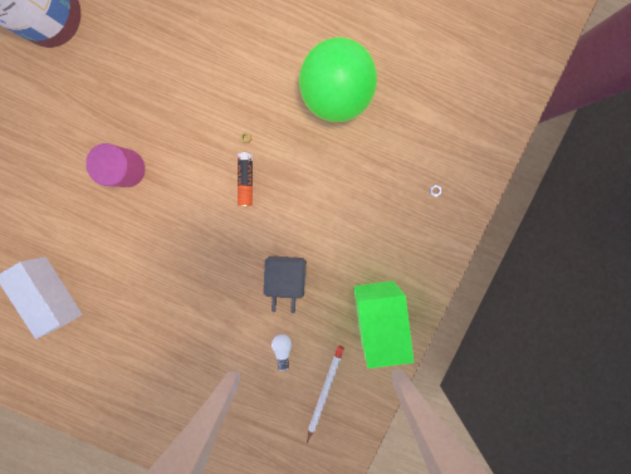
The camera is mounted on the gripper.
### Depth to the cylinder at (115, 166), please. Measure in centimeters. Just the number.
31.7

### How far off is the block at (384, 325) from whoever took this picture? Measure in centimeters. Just the number.
29.9

### Which has the larger depth value, the ball at (338, 79) or the battery at (244, 179)?
battery

### Need depth of point (14, 429) from the camera. Measure in centimeters. Just the number.
107.3

### From the box at (39, 296), how far is the pencil at (324, 391)? Measure in centimeters. Just the number.
28.7

